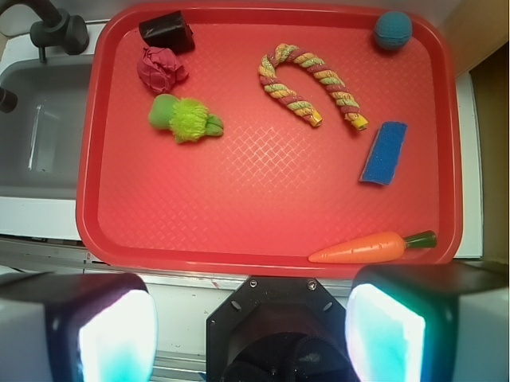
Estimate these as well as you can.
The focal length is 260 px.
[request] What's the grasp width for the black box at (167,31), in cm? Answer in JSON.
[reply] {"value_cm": 3.4}
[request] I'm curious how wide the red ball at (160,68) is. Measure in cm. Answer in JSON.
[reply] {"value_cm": 4.6}
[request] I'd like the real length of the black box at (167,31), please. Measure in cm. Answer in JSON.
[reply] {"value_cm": 4.9}
